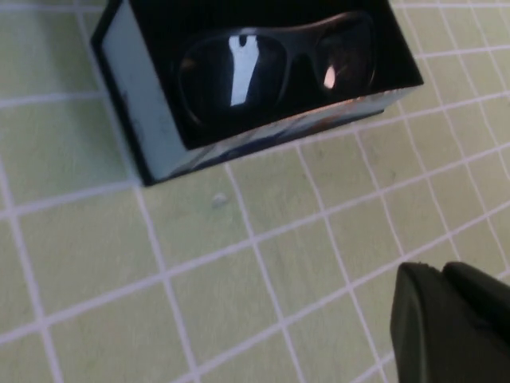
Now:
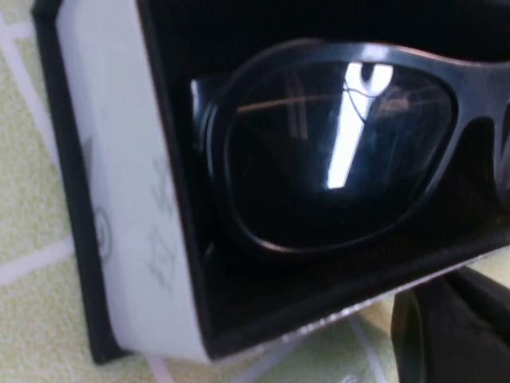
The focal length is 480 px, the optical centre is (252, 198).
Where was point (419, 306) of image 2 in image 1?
on the gripper
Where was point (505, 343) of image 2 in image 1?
on the gripper
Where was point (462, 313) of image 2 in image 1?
on the gripper
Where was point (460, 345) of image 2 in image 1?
on the gripper
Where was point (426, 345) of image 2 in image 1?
on the gripper
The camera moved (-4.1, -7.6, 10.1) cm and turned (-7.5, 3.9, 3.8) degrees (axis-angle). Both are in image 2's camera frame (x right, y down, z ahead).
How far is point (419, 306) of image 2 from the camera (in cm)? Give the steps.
In image 1: it moves with the camera, so can't triangulate
Depth by eye ~ 9.1 cm
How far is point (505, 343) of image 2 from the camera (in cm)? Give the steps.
In image 1: it moves with the camera, so can't triangulate
Depth by eye ~ 8.0 cm
